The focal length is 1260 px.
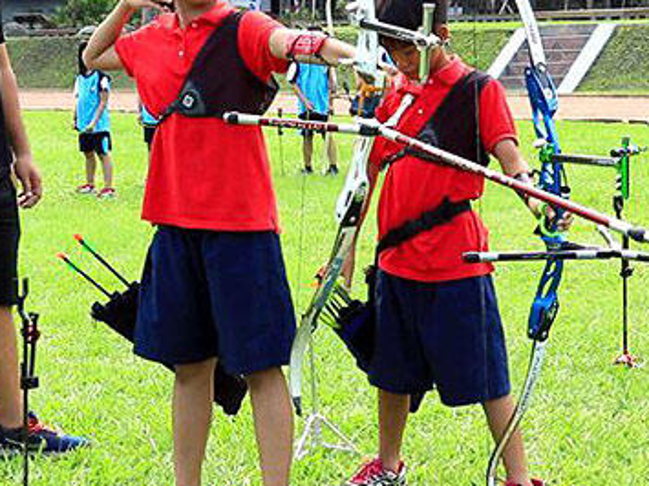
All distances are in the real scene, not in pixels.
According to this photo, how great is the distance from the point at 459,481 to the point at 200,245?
53.3 inches

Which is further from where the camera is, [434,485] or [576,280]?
[576,280]

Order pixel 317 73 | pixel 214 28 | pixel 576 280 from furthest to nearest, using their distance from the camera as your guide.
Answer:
pixel 317 73
pixel 576 280
pixel 214 28

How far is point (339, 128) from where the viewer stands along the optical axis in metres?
3.05

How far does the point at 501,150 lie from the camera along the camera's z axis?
12.3 feet

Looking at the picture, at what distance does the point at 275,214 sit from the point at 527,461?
1404 mm

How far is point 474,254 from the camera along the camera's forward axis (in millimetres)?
2786

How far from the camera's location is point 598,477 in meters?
4.37

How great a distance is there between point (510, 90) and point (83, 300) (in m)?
20.3

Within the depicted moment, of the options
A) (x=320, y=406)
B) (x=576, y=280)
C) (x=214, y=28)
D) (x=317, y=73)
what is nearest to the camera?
(x=214, y=28)

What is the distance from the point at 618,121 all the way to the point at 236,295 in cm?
1589

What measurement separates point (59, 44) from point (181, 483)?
3535 cm

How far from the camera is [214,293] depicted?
3.64 meters

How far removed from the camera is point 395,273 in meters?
3.96

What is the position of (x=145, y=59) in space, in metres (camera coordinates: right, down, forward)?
(-0.54, -0.55, 3.73)

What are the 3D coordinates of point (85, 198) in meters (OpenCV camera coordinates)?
(-2.25, -0.42, 11.74)

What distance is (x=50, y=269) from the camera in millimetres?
8204

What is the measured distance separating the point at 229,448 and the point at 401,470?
726 millimetres

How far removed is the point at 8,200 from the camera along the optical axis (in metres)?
4.40

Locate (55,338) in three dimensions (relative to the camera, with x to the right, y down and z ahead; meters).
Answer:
(-1.35, 0.48, 6.32)

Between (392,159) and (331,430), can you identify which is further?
(331,430)

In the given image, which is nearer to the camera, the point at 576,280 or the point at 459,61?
the point at 459,61

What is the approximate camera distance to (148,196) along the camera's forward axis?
3.77 meters
